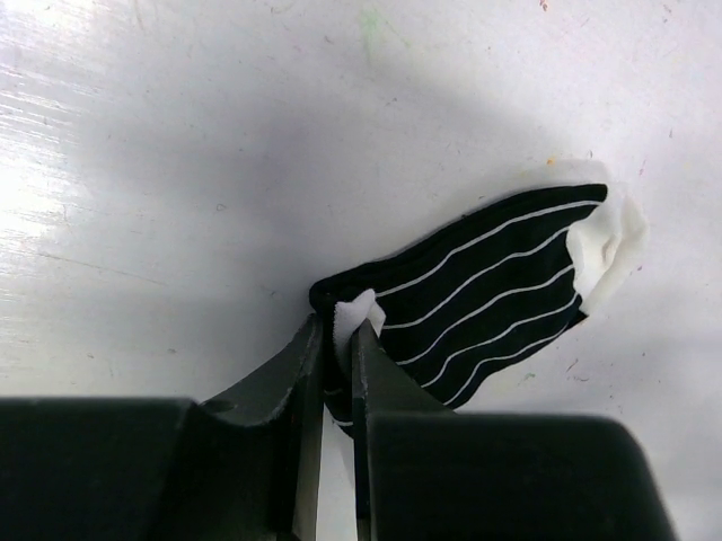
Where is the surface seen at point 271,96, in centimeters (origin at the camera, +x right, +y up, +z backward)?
(-2.4, 4.9, -12.2)

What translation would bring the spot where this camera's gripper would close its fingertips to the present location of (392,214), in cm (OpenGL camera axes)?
(1.7, 3.8, -0.3)

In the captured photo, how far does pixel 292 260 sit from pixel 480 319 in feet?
0.27

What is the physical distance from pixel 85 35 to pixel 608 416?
315 millimetres

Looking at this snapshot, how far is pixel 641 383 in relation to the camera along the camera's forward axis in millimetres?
275

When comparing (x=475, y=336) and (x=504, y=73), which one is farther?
(x=475, y=336)

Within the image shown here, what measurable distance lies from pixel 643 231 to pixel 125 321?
0.731 ft

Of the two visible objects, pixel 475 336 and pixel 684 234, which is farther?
pixel 684 234

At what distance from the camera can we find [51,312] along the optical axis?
120 mm

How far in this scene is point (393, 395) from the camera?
8.2 cm

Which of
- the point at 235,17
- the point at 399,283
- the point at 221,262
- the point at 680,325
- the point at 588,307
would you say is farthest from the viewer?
the point at 680,325

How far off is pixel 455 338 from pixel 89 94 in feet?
0.47

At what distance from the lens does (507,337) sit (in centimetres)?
18.8

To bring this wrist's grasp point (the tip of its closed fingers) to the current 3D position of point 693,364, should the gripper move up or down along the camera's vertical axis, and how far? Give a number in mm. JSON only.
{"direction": "down", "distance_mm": 44}

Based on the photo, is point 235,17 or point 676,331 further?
point 676,331

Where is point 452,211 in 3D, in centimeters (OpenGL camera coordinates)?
(3.5, 2.3, -16.3)

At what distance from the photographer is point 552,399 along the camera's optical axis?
240 millimetres

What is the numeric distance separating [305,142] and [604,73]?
0.399 ft

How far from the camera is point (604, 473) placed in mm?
31

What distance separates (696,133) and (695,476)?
0.33m

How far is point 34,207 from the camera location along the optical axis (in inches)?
4.30

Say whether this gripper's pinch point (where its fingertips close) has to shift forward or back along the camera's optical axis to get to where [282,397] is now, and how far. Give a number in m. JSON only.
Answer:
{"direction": "back", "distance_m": 0.069}

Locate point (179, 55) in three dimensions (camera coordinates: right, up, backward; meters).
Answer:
(-0.045, 0.054, -0.109)

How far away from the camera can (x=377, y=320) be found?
0.16 m

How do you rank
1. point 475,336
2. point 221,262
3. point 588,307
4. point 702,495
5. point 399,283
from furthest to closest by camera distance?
point 702,495 → point 588,307 → point 475,336 → point 399,283 → point 221,262

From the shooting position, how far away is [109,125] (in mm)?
109

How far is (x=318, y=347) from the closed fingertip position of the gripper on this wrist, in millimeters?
30
